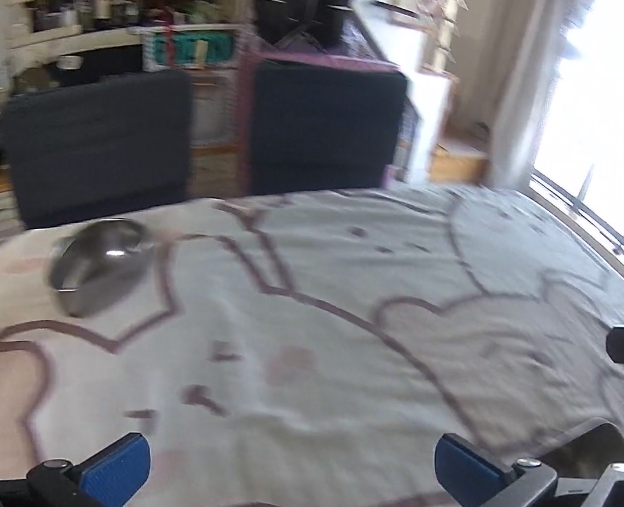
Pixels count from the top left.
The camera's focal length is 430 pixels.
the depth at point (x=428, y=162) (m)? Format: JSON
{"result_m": 2.586}
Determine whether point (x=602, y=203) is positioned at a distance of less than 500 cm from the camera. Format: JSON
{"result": true}
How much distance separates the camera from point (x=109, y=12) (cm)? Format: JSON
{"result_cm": 153.7}
